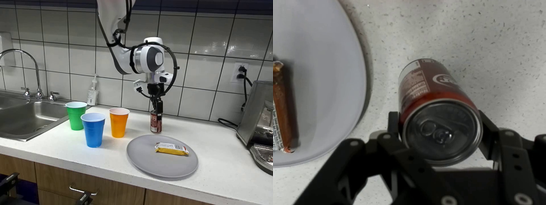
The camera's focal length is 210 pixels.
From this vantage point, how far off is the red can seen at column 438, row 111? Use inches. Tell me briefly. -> The camera is 5.7 inches from the red can seen at column 438, row 111.
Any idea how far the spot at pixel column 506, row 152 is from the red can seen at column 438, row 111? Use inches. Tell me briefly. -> My estimate is 2.1 inches.
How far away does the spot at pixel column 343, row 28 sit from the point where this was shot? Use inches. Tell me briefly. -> About 7.5 inches from the camera.
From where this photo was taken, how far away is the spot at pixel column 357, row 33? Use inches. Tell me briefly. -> About 8.0 inches.
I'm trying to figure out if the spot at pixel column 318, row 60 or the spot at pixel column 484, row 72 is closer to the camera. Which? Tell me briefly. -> The closer one is the spot at pixel column 318, row 60.
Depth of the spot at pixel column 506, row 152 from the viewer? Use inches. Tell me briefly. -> Estimated at 3.9 inches.
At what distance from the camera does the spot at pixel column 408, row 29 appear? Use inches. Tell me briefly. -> 8.2 inches or so.
